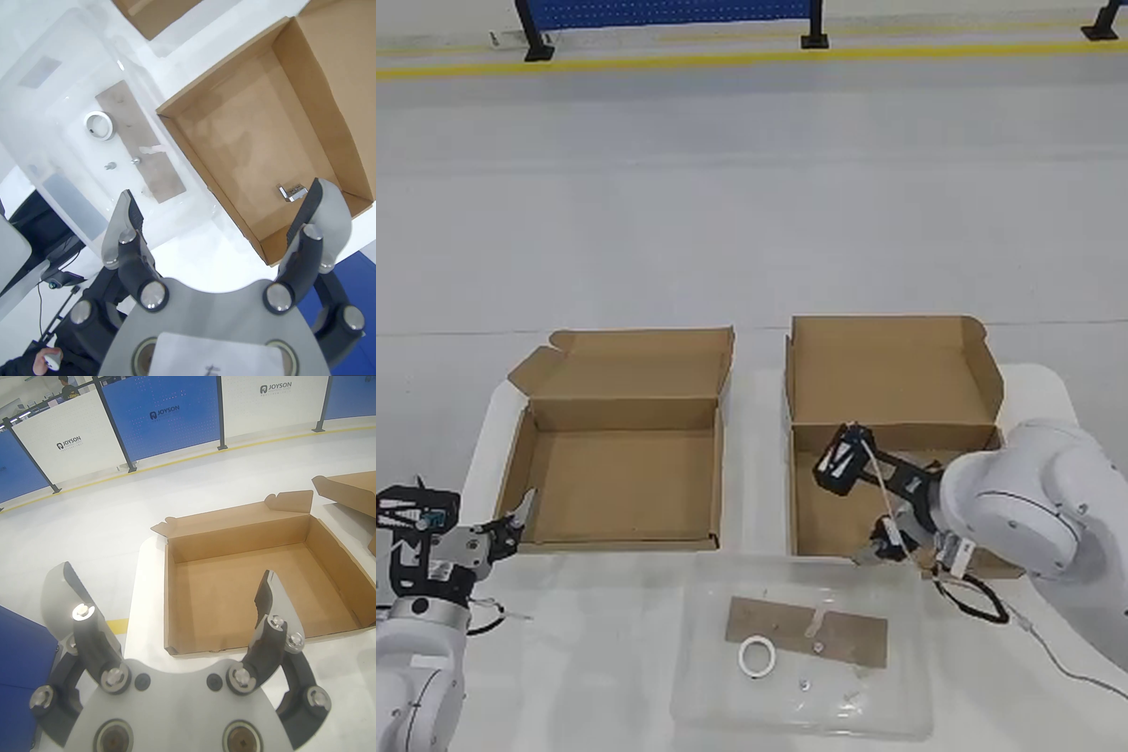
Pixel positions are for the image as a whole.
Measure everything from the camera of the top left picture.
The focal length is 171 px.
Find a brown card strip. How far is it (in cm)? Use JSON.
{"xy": [158, 174], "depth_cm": 31.6}
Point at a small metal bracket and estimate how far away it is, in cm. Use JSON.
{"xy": [291, 193], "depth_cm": 32.1}
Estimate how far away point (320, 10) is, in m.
0.211
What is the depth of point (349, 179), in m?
0.305
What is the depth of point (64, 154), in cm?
29.1
